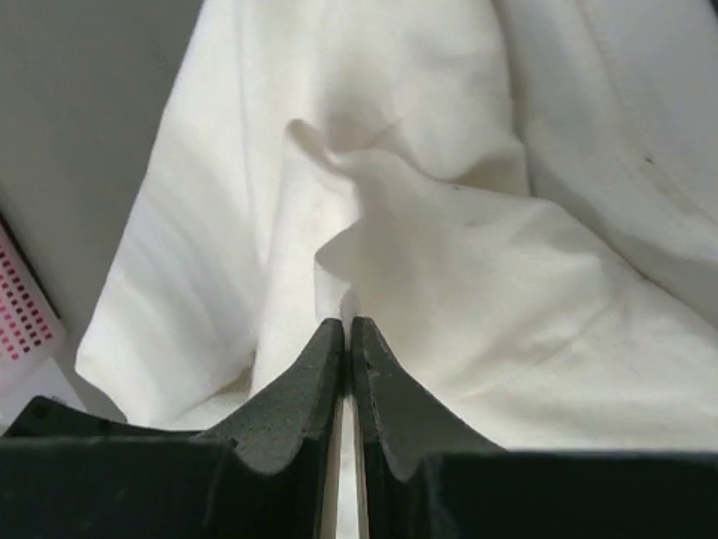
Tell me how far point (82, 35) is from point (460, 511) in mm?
325

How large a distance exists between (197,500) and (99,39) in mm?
302

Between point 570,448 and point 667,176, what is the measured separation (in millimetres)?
89

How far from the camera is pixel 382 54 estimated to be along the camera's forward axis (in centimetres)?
15.7

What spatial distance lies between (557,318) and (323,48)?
0.102 m

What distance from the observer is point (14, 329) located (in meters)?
0.638

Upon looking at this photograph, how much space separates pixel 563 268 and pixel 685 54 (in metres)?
0.056

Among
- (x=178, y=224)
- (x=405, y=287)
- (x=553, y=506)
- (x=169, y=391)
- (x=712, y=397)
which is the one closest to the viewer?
(x=553, y=506)

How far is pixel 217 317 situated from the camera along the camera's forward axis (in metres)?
0.333

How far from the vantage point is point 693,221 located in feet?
0.406

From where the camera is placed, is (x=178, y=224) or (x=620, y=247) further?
(x=178, y=224)

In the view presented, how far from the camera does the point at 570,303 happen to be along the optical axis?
15.0 centimetres

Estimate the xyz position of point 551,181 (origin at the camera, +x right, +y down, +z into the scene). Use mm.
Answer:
(48, -22, 145)

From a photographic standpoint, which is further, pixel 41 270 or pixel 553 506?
pixel 41 270

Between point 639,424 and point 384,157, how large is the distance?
0.331ft

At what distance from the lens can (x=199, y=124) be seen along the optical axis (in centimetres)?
24.4

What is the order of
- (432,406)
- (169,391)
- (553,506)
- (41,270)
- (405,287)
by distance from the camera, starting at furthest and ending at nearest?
(41,270)
(169,391)
(405,287)
(432,406)
(553,506)

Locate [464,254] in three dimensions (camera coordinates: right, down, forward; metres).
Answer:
(0.030, -0.004, 0.166)

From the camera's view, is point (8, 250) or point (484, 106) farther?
point (8, 250)

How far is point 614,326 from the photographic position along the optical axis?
0.145m

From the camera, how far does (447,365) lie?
0.187 meters

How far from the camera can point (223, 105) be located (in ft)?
0.738

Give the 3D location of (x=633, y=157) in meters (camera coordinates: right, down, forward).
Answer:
(0.060, -0.024, 0.126)
